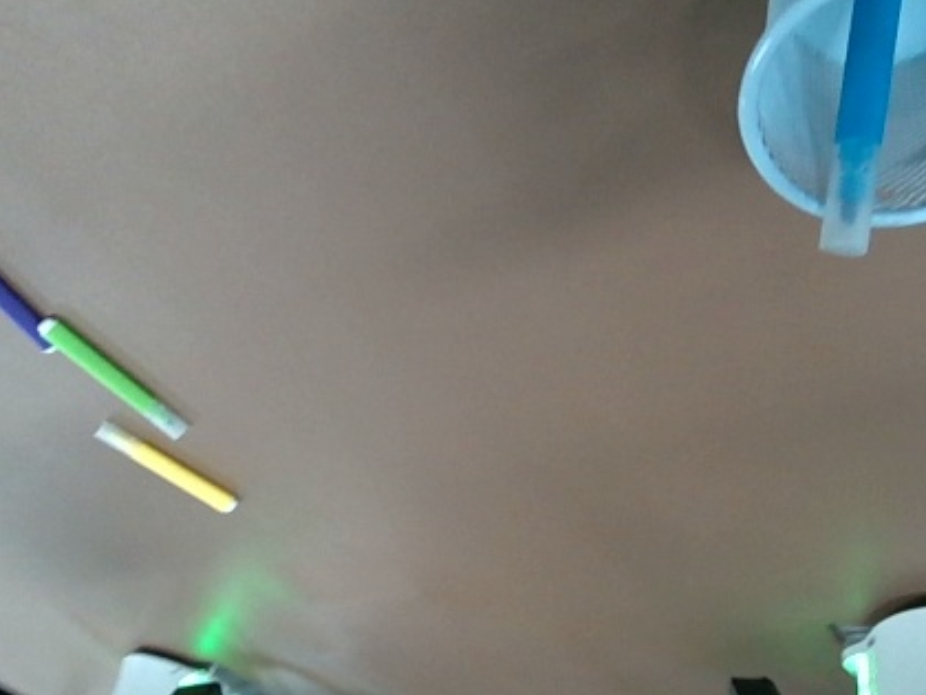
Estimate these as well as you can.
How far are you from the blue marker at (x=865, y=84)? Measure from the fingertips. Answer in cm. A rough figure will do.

22 cm.

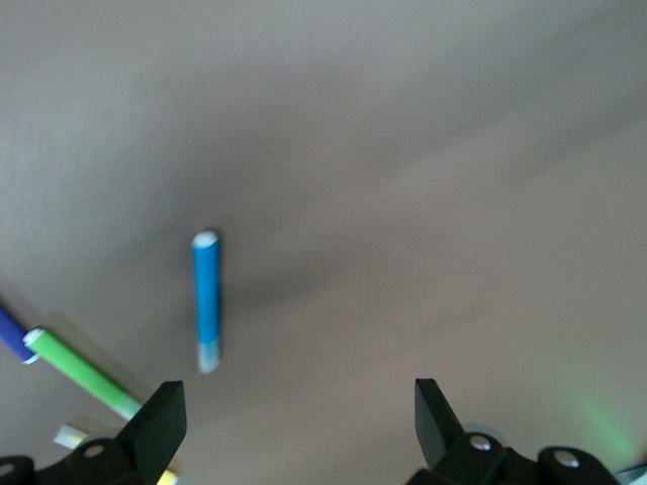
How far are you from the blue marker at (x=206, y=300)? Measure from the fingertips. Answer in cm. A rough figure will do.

16 cm.

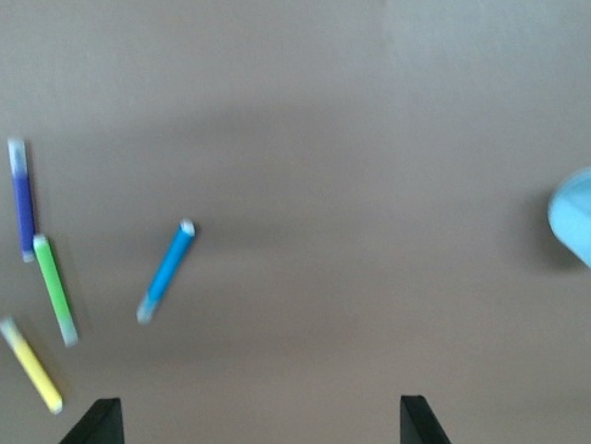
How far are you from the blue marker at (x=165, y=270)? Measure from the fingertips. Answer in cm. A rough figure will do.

38 cm.

